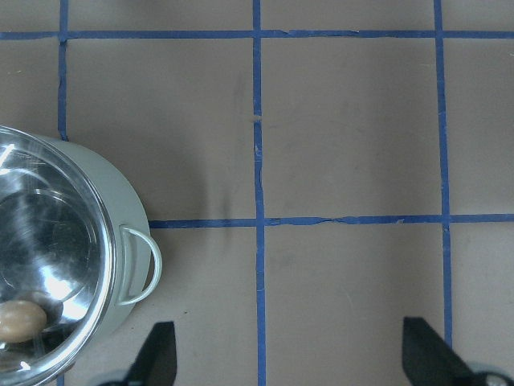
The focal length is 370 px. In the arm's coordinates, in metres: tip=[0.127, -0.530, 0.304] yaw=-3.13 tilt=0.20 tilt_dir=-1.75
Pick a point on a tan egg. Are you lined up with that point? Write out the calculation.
Tan egg: pixel (22, 318)
Going straight down, the gripper lands at: (260, 261)
Offset right in the picture ≈ -0.248 m
Offset up in the picture ≈ -0.044 m
Picture right, in the arm's axes = (cos(yaw), sin(yaw)) = (cos(-3.13), sin(-3.13)) = (-1.000, -0.012)
Picture up, in the arm's axes = (-sin(yaw), cos(yaw)) = (0.012, -1.000)
Move = offset right · picture right + offset up · picture up = -0.248 · (-1.000, -0.012) + (-0.044) · (0.012, -1.000) = (0.247, 0.047) m
New position = tip + move = (0.127, -0.530) + (0.247, 0.047) = (0.374, -0.483) m
Distance to move = √(0.247² + 0.047²) = 0.251 m
Lined up (within 0.02 m)? 0.251 ≥ 0.02, so no
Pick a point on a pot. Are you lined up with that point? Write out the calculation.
Pot: pixel (77, 245)
Going straight down, the gripper lands at: (260, 261)
Offset right in the picture ≈ -0.205 m
Offset up in the picture ≈ 0.026 m
Picture right, in the arm's axes = (cos(yaw), sin(yaw)) = (cos(-3.13), sin(-3.13)) = (-1.000, -0.012)
Picture up, in the arm's axes = (-sin(yaw), cos(yaw)) = (0.012, -1.000)
Move = offset right · picture right + offset up · picture up = -0.205 · (-1.000, -0.012) + 0.026 · (0.012, -1.000) = (0.205, -0.024) m
New position = tip + move = (0.127, -0.530) + (0.205, -0.024) = (0.332, -0.554) m
Distance to move = √(0.205² + (-0.024)²) = 0.206 m
Lined up (within 0.02 m)? 0.206 ≥ 0.02, so no
